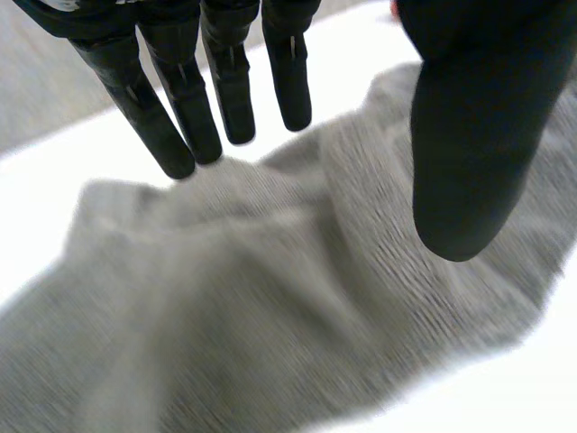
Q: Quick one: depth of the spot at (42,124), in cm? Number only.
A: 57.9
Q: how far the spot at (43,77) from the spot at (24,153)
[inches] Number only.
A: 5.0
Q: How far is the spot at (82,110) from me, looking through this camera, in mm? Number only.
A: 605
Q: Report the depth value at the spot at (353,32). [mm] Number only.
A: 664
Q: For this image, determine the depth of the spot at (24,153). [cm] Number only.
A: 54.0
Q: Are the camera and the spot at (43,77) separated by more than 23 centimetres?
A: Yes.
